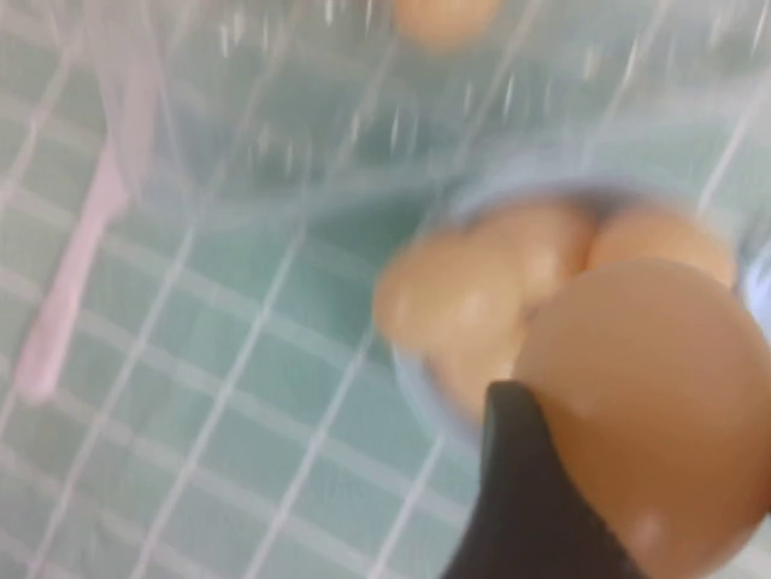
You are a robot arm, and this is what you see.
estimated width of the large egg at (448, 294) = 1.9 in.
